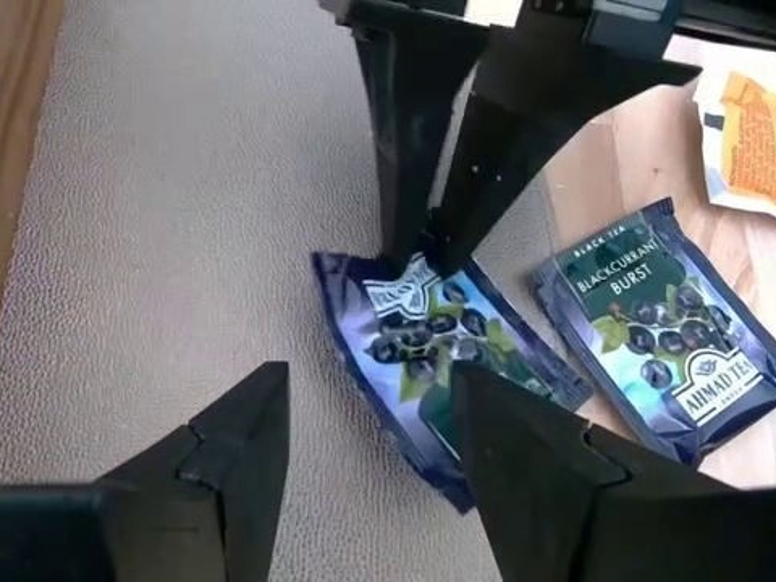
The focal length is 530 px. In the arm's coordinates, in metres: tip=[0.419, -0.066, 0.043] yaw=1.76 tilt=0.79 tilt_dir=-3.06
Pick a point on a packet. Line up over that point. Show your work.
Packet: pixel (435, 346)
Where the gripper would land: (346, 426)
Offset right in the image ≈ 0.027 m
Offset up in the image ≈ 0.023 m
Image right, in the arm's axes = (cos(yaw), sin(yaw)) = (cos(1.76), sin(1.76)) = (-0.188, 0.982)
Image up, in the arm's axes = (-sin(yaw), cos(yaw)) = (-0.982, -0.188)
Move = offset right × image right + offset up × image up = 0.027 × (-0.188, 0.982) + 0.023 × (-0.982, -0.188) = (-0.028, 0.022) m
New position = tip + move = (0.419, -0.066) + (-0.028, 0.022) = (0.391, -0.044) m
Distance to move = √((-0.028)² + 0.022²) = 0.036 m
Lined up before the move (within 0.02 m)? 0.036 ≥ 0.02, so no
